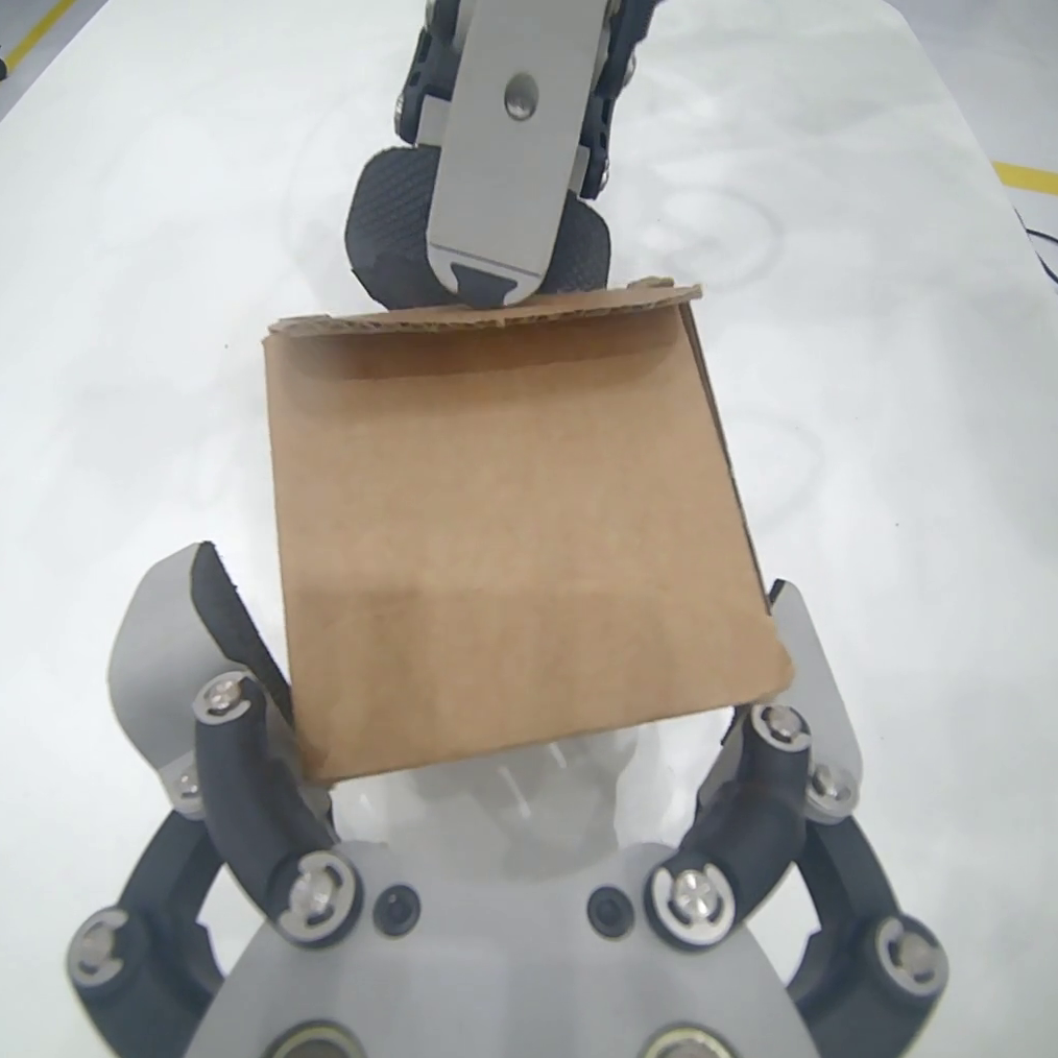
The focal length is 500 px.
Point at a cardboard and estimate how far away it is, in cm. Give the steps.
Pixel: (514, 540)
Edge pixels: (281, 555), (731, 473)
Apparent span = √((731 - 281)² + (555 - 473)²) = 457 px
True span ≈ 8.2 cm
Depth = focal length · true span / apparent span = 500 · 8.2 / 457 = 9.0 cm
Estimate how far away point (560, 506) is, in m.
0.089
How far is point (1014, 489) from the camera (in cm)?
18.6
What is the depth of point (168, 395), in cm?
19.1
